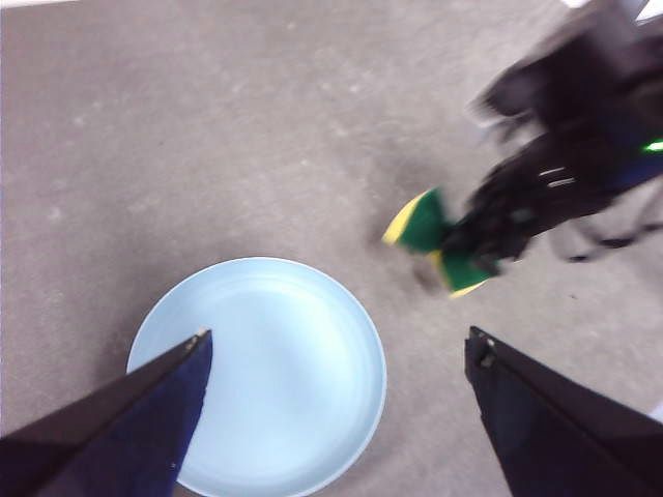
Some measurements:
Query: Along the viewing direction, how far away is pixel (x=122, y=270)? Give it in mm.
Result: I'd estimate 424 mm.
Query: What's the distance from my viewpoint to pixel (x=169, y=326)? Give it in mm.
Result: About 389 mm.
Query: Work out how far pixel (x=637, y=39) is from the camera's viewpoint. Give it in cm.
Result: It's roughly 25.5 cm from the lens.
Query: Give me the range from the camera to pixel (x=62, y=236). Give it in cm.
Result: Its depth is about 43.1 cm.
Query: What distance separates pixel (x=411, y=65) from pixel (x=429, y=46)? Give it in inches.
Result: ~2.7 in
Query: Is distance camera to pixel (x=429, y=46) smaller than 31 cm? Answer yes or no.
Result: no
